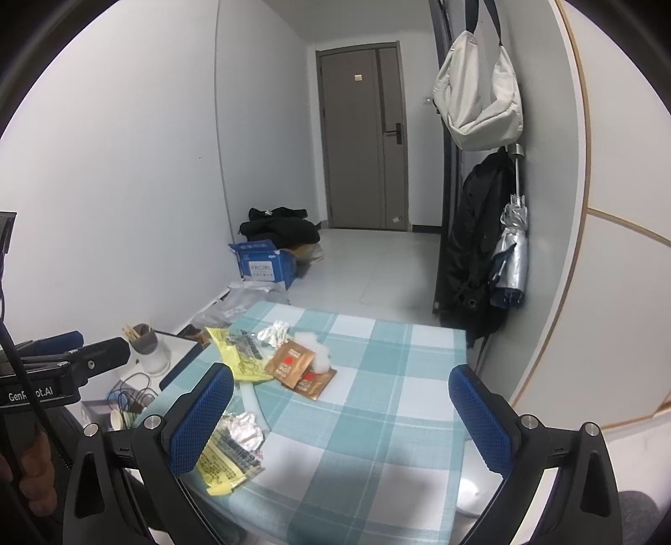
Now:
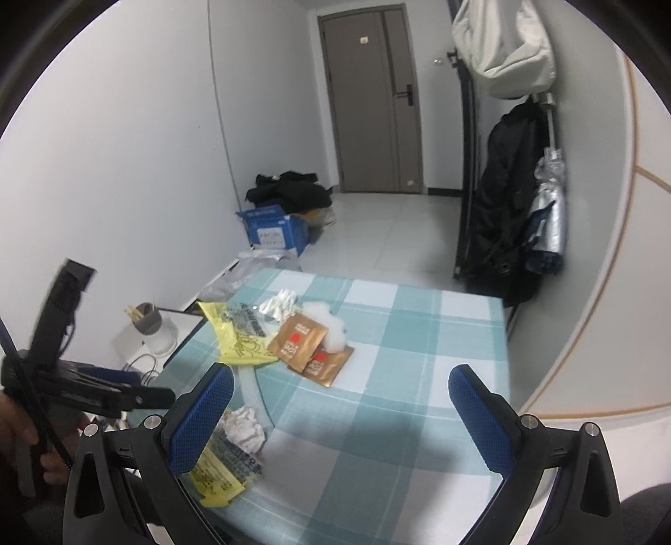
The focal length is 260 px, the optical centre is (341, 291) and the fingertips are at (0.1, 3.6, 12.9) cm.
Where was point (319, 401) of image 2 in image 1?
[308, 411]
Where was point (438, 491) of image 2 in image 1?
[405, 481]
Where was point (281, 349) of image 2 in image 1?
[276, 369]
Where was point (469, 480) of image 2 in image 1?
[430, 473]
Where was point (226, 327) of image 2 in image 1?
[230, 349]
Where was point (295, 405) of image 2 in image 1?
[288, 414]
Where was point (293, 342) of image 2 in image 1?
[286, 363]
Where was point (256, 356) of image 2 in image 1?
[256, 374]
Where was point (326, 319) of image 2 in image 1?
[314, 346]
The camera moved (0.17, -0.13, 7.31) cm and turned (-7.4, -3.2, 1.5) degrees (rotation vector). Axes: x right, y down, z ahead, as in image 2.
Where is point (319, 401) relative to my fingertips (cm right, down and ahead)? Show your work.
Match in image 1: (308, 411)
Lens distortion: too large to triangulate
Depth by eye ~ 26.2 cm
Right of the camera ~ -2.3 cm
Down from the camera ~ 12.0 cm
Offset = (right, down, depth) - fingertips = (-2.3, 12.0, 26.2) - (0.1, 3.6, 12.9) = (-2.4, 8.4, 13.3) cm
Is that point where the fingertips would close? no
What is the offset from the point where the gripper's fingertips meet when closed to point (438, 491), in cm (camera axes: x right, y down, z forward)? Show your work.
Match in image 1: (405, 481)
Lens distortion: too large to triangulate
Depth by eye ~ 16.3 cm
Right of the camera ~ 8.5 cm
Down from the camera ~ 17.4 cm
Offset = (right, down, depth) - fingertips = (8.5, 17.4, 16.3) - (0.1, 3.6, 12.9) = (8.4, 13.8, 3.4) cm
Is that point where the fingertips would close? no
